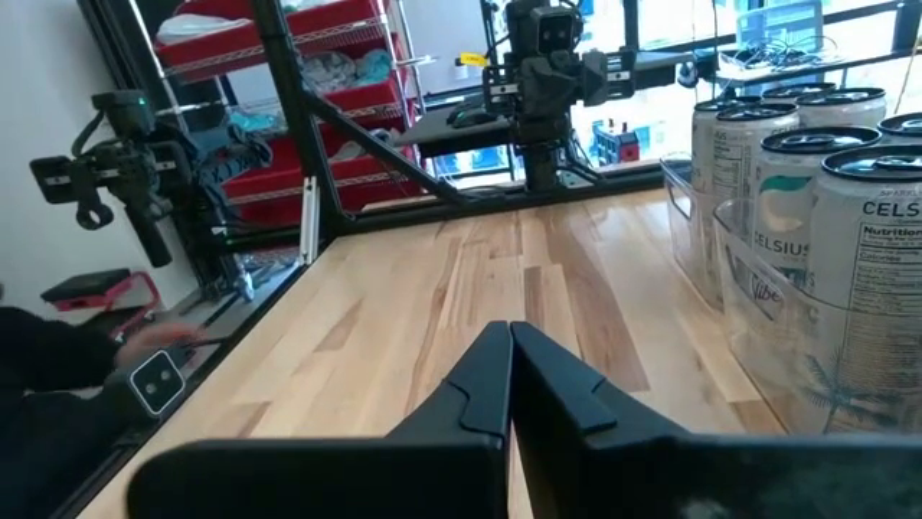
Ignoring sideways offset, the can at (850, 107) is ahead of the fingertips along the approach axis by 25.0 cm.
With respect to the gripper tips, the lateral displacement of the can at (850, 107) is 25.7 cm to the right.
For the fingers to point right at the can at (850, 107), the wrist-cam view says move up.
